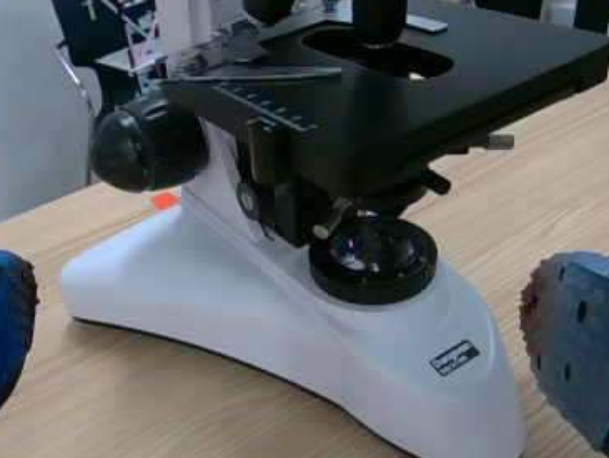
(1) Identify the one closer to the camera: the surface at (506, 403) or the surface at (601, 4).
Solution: the surface at (506, 403)
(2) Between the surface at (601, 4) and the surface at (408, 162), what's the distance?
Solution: 219 cm
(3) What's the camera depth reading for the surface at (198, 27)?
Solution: 33 cm
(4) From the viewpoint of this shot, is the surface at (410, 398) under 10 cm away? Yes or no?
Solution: no
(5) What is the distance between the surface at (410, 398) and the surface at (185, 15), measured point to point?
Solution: 21 cm
